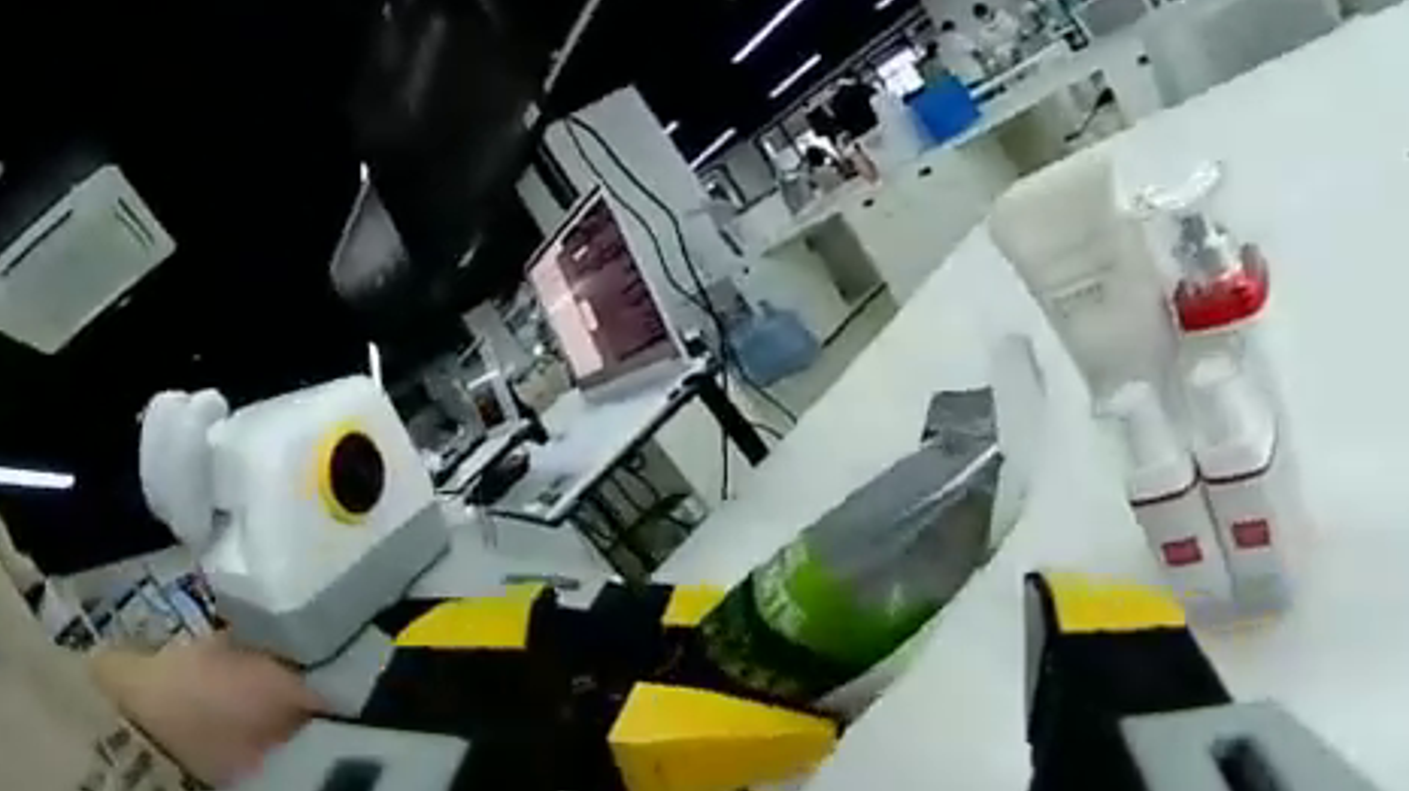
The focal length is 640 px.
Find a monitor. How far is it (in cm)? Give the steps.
Position in the image: (586, 277)
Edge pixels: (563, 226), (631, 371)
Apparent size = sqrt((631 - 563)^2 + (371 - 226)^2) = 160 px
True size: about 21.4 cm
Distance = focal length * true size / apparent size = 640 * 21.4 / 160 = 85.6 cm
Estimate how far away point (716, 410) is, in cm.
89.6
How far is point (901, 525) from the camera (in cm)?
10.8
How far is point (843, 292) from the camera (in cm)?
430.3
